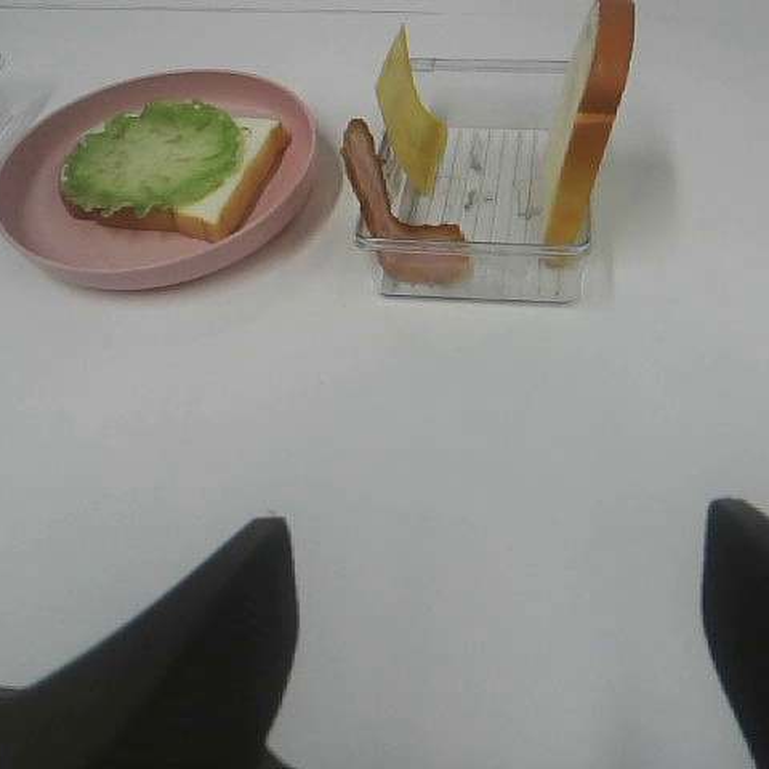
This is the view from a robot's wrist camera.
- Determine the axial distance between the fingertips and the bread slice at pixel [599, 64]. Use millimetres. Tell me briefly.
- Roughly 324mm ahead of the tips.
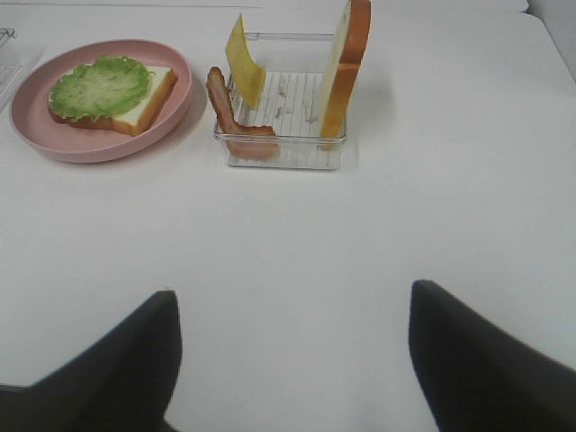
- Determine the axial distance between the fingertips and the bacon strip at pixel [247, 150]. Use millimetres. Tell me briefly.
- Roughly 350mm ahead of the tips.
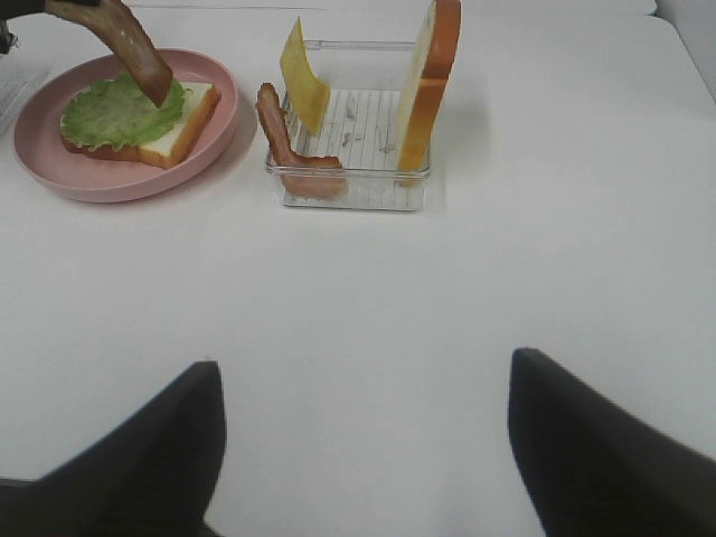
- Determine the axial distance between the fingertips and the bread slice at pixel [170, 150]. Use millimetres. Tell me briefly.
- Roughly 396mm ahead of the tips.
